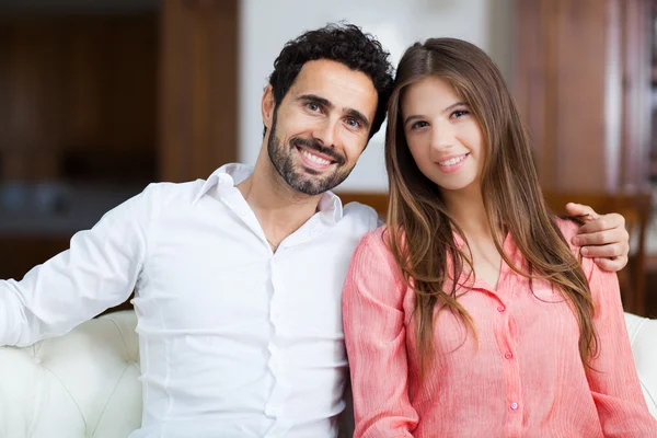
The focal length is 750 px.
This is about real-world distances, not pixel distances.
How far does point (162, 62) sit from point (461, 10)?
1.71 metres

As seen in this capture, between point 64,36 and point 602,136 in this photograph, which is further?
point 64,36

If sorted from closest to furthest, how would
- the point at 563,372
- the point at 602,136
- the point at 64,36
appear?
the point at 563,372 < the point at 602,136 < the point at 64,36

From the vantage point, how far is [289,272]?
155cm

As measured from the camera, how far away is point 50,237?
6.23 m

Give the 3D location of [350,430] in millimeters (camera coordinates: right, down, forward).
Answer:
(50, 474, 1665)

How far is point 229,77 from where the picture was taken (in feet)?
13.7

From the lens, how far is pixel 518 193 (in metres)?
1.61

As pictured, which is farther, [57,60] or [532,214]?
[57,60]

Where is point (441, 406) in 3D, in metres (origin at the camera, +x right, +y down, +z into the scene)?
(0.22, 0.37, 1.46)

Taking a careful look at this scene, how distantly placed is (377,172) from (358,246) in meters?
2.67

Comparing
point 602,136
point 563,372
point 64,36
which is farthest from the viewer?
point 64,36

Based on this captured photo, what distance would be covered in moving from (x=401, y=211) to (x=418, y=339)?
1.03ft

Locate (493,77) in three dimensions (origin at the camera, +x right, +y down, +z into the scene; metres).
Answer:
(0.34, -0.30, 1.56)

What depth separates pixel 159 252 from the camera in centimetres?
155

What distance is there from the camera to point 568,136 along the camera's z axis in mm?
4035

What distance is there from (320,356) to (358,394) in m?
0.12

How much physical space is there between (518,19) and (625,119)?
0.79 m

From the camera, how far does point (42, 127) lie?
650cm

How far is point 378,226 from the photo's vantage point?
1.77m

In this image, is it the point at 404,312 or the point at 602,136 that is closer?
the point at 404,312

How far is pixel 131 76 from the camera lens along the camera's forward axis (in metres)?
6.48

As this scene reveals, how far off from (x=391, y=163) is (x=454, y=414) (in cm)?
56
